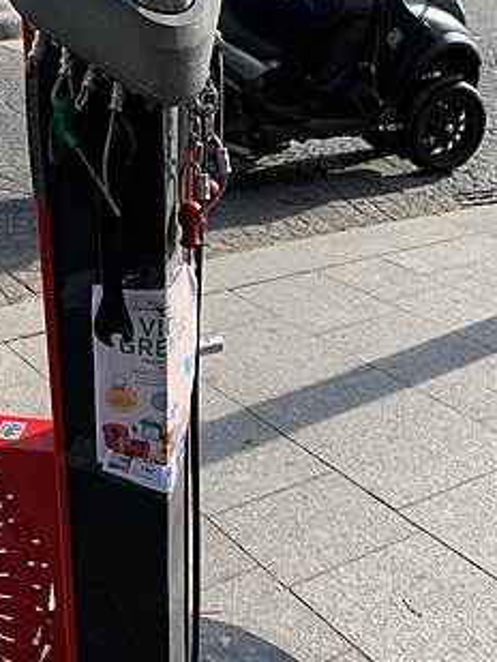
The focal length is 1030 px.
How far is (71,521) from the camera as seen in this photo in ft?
6.38

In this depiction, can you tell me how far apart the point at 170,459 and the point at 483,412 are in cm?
245

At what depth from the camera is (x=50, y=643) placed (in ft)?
7.09

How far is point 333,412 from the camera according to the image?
4.04 meters

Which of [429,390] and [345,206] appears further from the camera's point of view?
[345,206]

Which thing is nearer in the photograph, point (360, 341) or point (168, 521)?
point (168, 521)

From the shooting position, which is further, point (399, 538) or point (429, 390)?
point (429, 390)

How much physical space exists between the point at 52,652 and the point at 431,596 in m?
1.27

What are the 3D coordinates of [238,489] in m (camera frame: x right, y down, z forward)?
(-0.03, 0.54, 3.49)

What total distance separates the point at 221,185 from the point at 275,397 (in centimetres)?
215

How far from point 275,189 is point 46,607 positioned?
522 centimetres

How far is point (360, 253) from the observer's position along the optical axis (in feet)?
19.3

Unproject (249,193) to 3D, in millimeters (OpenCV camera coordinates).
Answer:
(2, -915, 6964)

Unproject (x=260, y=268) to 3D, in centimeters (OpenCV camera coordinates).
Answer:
(6, -33, 557)

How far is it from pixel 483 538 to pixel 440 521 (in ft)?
0.49

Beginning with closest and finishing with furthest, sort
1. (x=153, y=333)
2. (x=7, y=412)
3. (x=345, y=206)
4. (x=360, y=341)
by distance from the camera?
(x=153, y=333)
(x=7, y=412)
(x=360, y=341)
(x=345, y=206)

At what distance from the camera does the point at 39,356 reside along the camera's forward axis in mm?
4406

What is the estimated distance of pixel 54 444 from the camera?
6.44 ft

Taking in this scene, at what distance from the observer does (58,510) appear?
199cm

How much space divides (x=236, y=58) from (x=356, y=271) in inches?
70.1

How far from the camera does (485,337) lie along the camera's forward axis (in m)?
4.77

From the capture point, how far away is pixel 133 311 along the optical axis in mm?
1750

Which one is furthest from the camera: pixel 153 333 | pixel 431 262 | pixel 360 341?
pixel 431 262
